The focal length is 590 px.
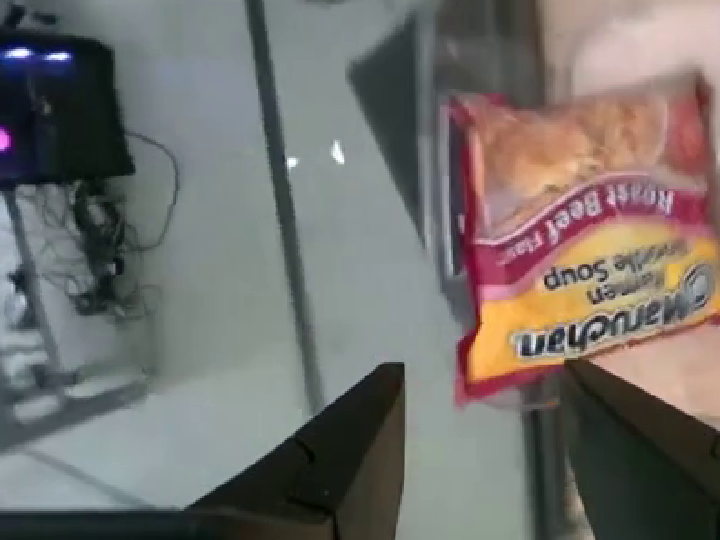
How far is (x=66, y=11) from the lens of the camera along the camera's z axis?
2.173 m

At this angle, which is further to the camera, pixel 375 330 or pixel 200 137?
pixel 200 137

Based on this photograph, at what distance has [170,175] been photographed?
200.0 cm

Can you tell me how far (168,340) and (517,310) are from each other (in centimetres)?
219.5

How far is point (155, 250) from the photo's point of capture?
215.7 centimetres

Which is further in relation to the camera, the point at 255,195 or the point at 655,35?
the point at 255,195

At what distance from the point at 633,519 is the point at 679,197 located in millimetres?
175

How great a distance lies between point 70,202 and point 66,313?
519mm

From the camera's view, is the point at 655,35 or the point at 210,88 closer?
the point at 655,35

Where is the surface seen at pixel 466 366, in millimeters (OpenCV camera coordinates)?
(37, 34, 202)

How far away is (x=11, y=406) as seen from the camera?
2.184 m

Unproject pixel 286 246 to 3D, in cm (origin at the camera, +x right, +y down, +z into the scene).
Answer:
(-20.3, -6.7, 170.5)

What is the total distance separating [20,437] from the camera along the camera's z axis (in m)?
2.171

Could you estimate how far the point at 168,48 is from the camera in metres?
1.855

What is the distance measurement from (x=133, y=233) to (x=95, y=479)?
1.450m

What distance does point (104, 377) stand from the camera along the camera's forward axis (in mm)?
2648

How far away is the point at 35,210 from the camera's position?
91.17 inches
